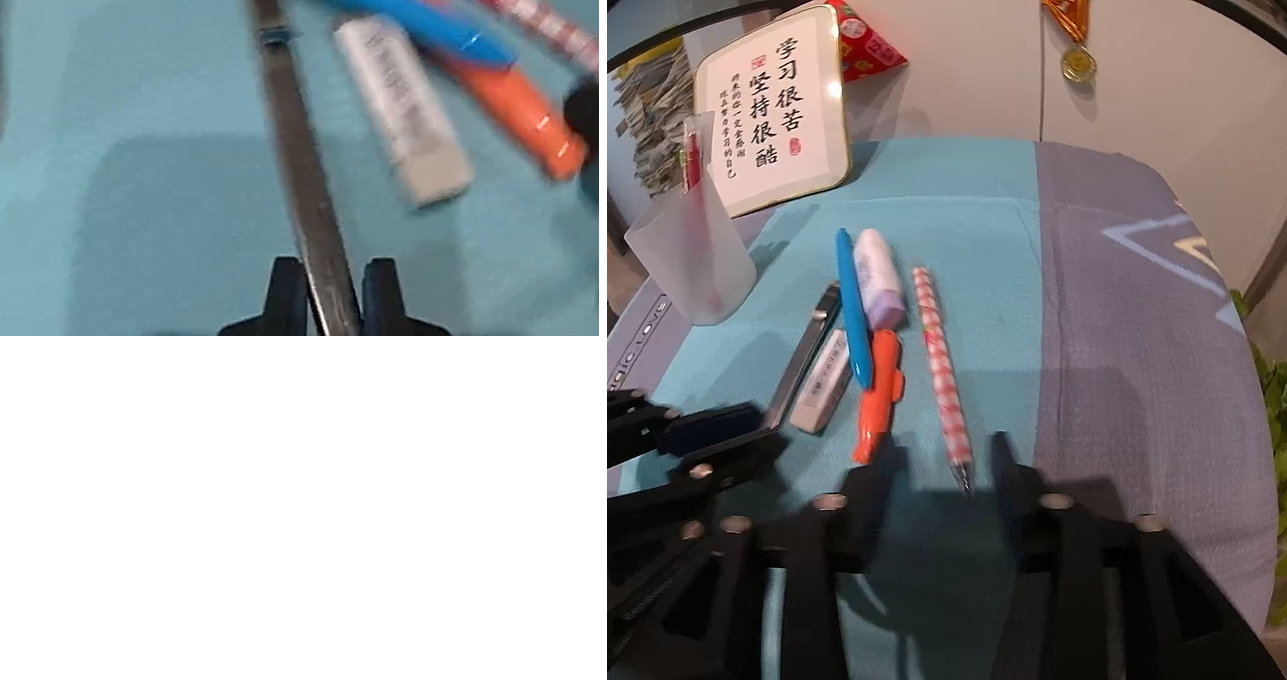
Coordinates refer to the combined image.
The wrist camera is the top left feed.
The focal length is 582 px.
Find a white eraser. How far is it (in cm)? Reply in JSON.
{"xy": [402, 109], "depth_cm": 14.4}
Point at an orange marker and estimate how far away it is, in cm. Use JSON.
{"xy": [514, 109], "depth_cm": 14.4}
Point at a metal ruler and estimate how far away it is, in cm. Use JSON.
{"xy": [305, 158], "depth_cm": 14.1}
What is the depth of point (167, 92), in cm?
15.7
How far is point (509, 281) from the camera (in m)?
0.13
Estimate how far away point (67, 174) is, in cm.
14.2
